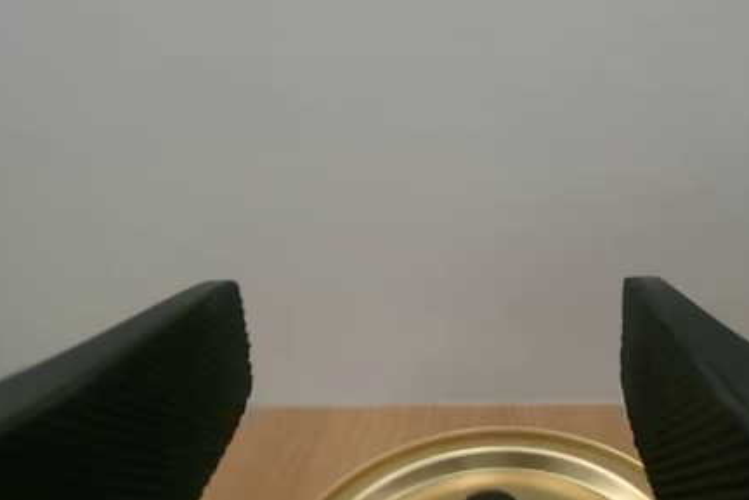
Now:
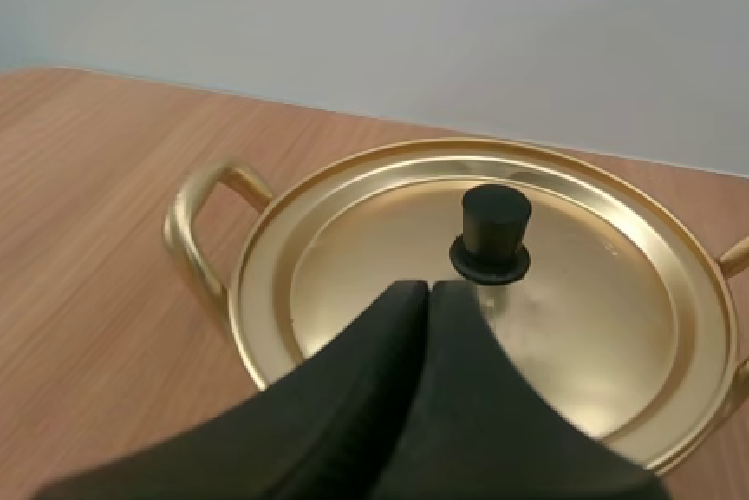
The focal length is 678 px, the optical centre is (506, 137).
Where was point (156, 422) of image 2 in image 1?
out of view
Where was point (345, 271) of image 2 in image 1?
out of view
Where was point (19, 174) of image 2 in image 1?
out of view
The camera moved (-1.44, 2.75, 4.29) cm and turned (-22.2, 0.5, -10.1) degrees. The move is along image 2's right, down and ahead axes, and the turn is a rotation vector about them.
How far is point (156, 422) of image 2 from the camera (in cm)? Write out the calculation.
In image 1: out of view, so can't triangulate
Depth by eye ≈ 23.9 cm
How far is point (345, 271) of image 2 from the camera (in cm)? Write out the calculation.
In image 1: out of view, so can't triangulate
Depth by eye ≈ 23.0 cm
